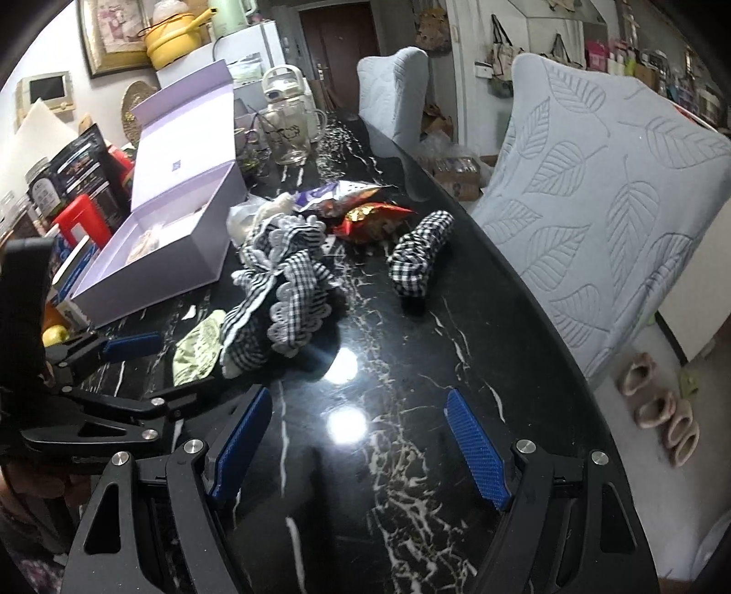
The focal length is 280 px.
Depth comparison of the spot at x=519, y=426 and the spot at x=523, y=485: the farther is the spot at x=519, y=426.
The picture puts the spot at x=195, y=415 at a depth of 16.1 cm.
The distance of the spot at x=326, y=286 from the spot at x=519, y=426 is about 14.9 cm.
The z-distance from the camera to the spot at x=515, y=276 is 19.9 cm.
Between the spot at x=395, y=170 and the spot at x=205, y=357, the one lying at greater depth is the spot at x=395, y=170.
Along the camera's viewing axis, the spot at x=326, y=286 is 18.9 cm out.
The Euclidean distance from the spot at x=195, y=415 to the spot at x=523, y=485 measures 19.1 cm.
